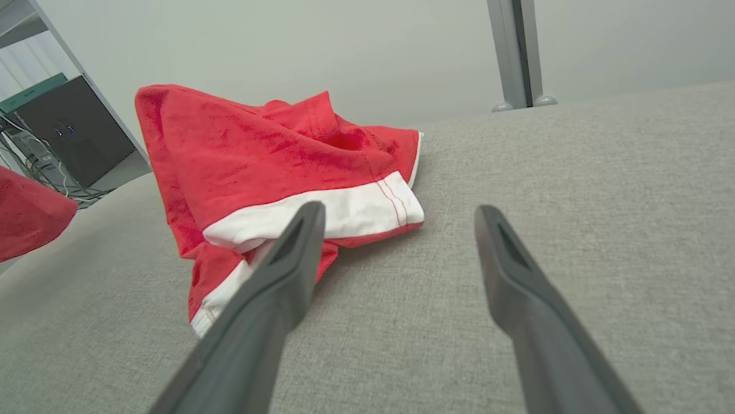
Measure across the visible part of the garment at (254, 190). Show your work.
Actual span ~ 17.7 cm
Endpoints: (166, 213), (419, 148)
Apparent span = sqrt((419 - 166)**2 + (213 - 148)**2) = 261 px
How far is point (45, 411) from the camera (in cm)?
23.0
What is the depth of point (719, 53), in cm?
51.5
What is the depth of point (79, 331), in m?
0.282
